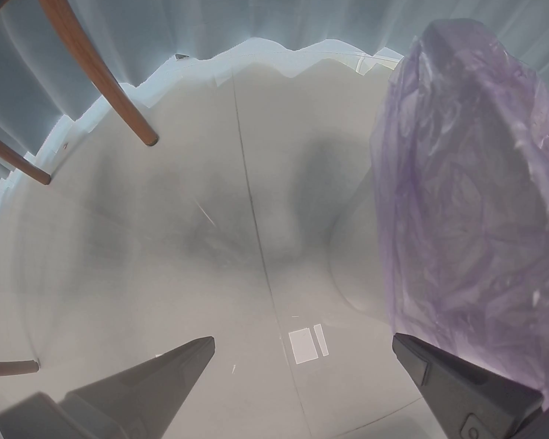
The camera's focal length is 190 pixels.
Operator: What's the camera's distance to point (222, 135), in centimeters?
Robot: 32.7 centimeters
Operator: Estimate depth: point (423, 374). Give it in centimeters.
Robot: 4.6 centimeters
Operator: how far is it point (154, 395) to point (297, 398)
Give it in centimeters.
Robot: 23.4 centimeters
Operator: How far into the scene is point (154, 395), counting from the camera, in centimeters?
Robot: 4.5 centimeters
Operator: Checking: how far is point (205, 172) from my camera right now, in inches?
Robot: 11.8 inches
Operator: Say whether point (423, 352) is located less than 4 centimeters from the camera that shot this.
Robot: no
